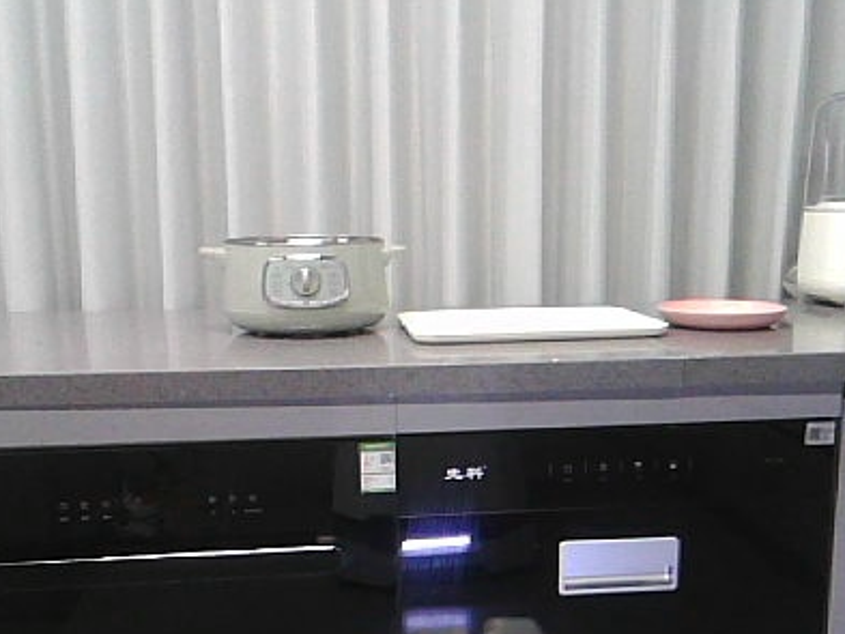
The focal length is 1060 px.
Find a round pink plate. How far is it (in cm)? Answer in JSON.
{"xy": [697, 312], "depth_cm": 159.5}
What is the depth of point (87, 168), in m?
1.83
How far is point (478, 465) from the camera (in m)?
1.36
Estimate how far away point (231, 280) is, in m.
1.53
